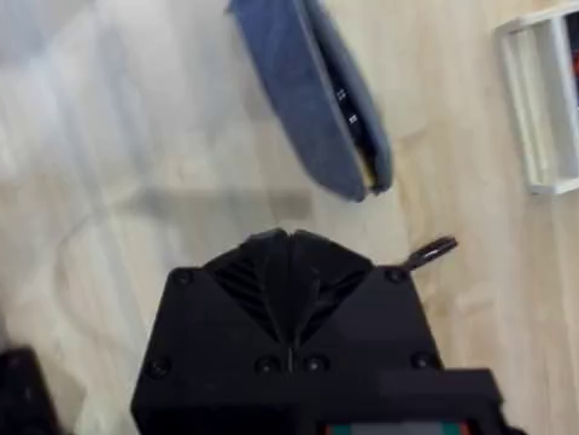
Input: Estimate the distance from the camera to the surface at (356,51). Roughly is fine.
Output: About 433 mm
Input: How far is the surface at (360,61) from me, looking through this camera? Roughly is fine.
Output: About 435 mm
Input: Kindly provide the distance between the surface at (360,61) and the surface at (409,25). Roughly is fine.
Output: About 64 mm
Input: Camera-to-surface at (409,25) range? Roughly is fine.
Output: About 443 mm
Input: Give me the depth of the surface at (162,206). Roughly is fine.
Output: About 410 mm
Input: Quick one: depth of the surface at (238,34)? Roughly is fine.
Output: About 405 mm
